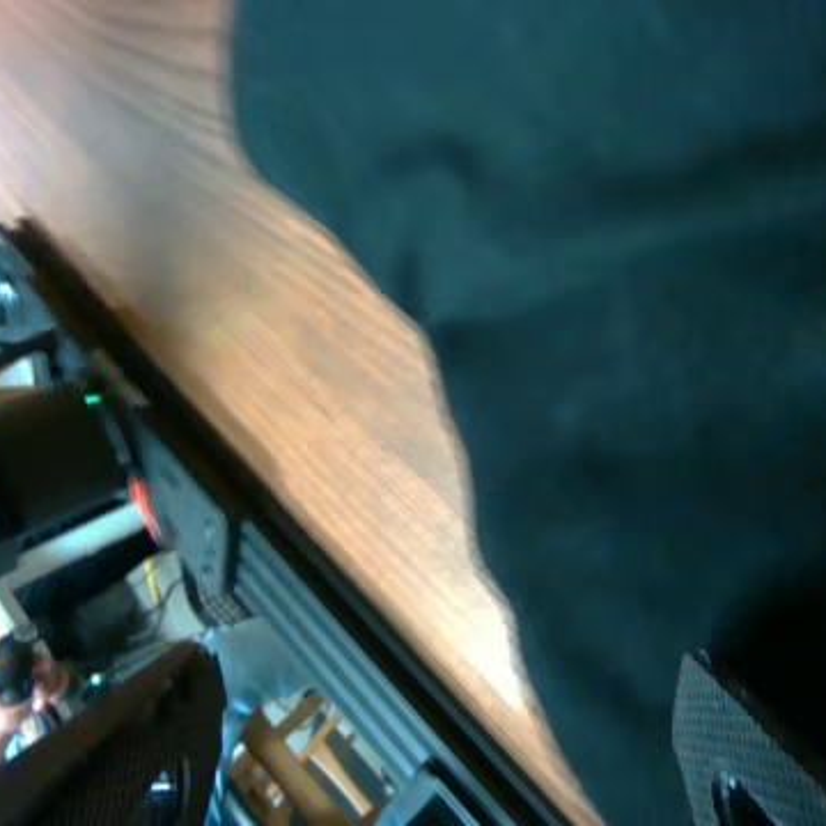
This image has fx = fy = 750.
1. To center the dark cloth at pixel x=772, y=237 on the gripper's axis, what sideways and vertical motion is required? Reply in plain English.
Move 6.1cm to the right and 4.2cm up.
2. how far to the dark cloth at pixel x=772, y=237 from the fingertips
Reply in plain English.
My estimate: 10.2cm.
